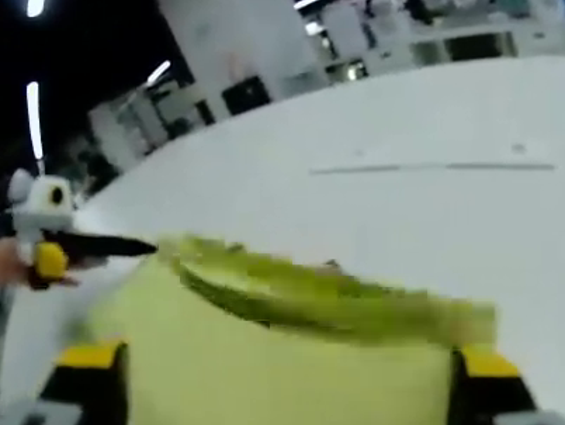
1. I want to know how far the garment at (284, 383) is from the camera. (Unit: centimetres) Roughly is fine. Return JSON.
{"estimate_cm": 14}
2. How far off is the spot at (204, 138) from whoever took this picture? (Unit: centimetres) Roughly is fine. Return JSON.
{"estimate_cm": 113}
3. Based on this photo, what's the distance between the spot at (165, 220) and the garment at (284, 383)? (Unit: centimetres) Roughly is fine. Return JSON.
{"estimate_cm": 40}
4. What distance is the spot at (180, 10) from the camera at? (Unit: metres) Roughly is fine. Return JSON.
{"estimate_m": 2.53}
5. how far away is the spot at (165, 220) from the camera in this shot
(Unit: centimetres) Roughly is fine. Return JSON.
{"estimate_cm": 48}
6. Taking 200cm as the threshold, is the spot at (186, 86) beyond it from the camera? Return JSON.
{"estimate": true}
